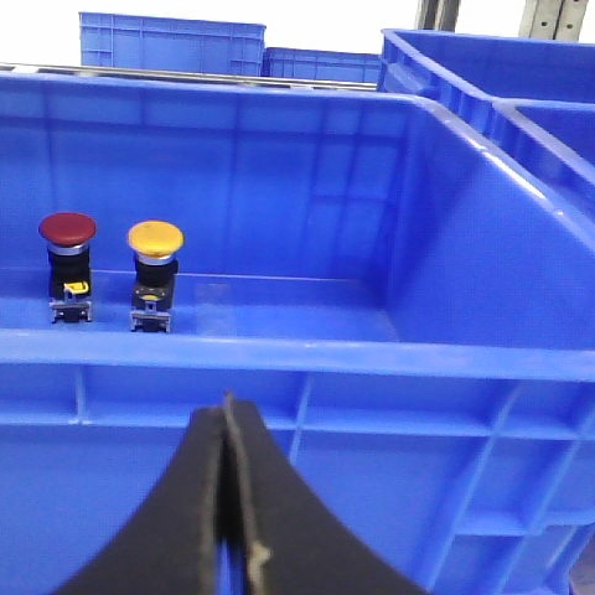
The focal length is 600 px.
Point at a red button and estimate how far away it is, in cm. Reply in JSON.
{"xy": [66, 231], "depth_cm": 40.5}
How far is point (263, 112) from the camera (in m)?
0.431
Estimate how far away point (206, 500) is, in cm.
8.1
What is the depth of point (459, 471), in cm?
20.0
